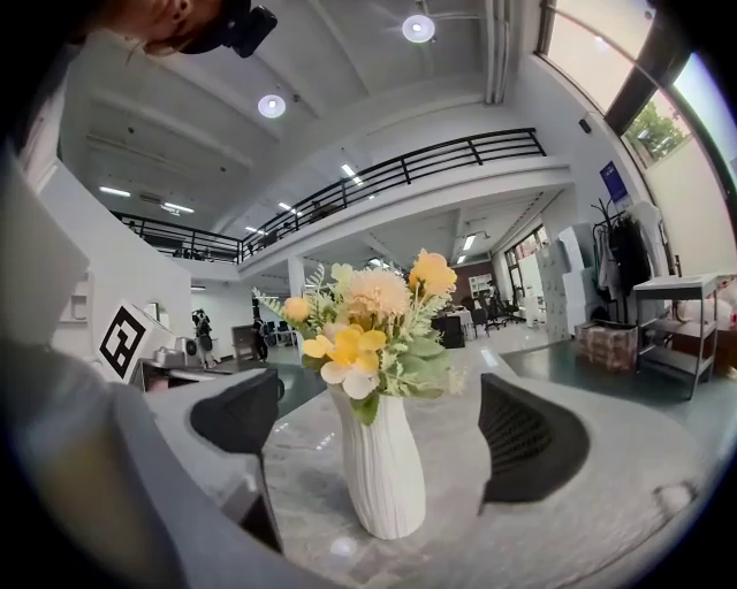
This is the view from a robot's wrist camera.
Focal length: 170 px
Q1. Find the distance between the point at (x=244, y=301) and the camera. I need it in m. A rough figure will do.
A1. 5.8m

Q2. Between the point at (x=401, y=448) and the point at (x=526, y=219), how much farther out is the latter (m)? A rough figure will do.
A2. 3.2m

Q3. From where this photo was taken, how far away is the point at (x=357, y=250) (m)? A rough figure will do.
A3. 4.7m

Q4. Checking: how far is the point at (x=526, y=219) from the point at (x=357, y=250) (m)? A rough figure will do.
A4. 4.5m

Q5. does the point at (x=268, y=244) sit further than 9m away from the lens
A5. no

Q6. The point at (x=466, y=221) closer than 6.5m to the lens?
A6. yes

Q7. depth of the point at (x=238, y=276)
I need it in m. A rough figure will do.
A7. 4.6m

